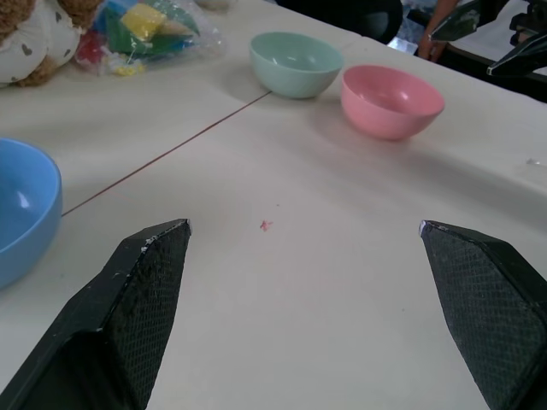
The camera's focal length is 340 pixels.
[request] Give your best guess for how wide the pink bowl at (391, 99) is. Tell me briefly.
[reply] My estimate is 11.1 centimeters.
